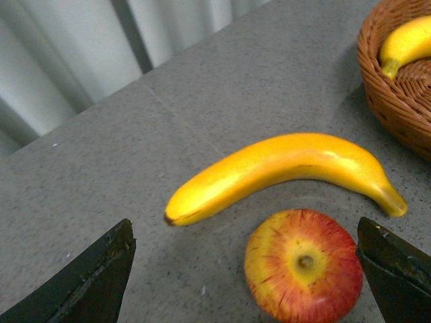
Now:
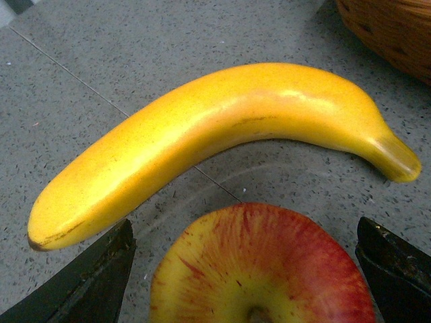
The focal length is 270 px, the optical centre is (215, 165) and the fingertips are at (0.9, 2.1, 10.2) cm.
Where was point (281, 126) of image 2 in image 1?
[321, 172]
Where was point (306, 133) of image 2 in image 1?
[336, 179]
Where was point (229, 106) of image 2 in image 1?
[292, 156]
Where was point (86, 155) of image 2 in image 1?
[206, 172]
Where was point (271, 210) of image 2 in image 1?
[315, 212]
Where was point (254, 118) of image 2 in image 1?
[306, 165]
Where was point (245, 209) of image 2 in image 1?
[301, 210]
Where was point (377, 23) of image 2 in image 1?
[390, 115]
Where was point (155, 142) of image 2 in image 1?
[247, 171]
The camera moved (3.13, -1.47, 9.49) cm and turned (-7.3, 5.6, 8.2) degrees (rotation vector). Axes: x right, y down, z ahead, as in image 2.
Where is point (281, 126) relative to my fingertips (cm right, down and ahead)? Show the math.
Match in image 1: (321, 172)
Lens distortion: small
Corrected for the turn = (321, 172) rotated by (7.3, -5.6, -8.2) degrees = (290, 125)
Shift in x = 290 − 281 = 9 px, too small to triangulate
Depth by eye ≈ 13.7 cm
Right of the camera = (x − centre x) × depth ÷ focal length = (281 − 215) × 13.7 ÷ 270 = 3.3 cm
Down from the camera = (y − centre y) × depth ÷ focal length = (126 − 165) × 13.7 ÷ 270 = -2.0 cm
From the fingertips = (right, down, depth) − fingertips = (3.3, -2.0, 13.7) − (0.9, 2.1, 10.2) = (2.4, -4.1, 3.5) cm
Between the fingers? no
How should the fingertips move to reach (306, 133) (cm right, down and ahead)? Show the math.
Match in image 1: (336, 179)
Lens distortion: small
Corrected for the turn = (336, 179) rotated by (7.3, -5.6, -8.2) degrees = (304, 130)
Shift in y = 130 − 133 = -3 px, too small to triangulate
Depth by eye ≈ 13.9 cm
Right of the camera = (x − centre x) × depth ÷ focal length = (306 − 215) × 13.9 ÷ 270 = 4.7 cm
Down from the camera = (y − centre y) × depth ÷ focal length = (133 − 165) × 13.9 ÷ 270 = -1.6 cm
From the fingertips = (right, down, depth) − fingertips = (4.7, -1.6, 13.9) − (0.9, 2.1, 10.2) = (3.8, -3.7, 3.7) cm
Between the fingers? no
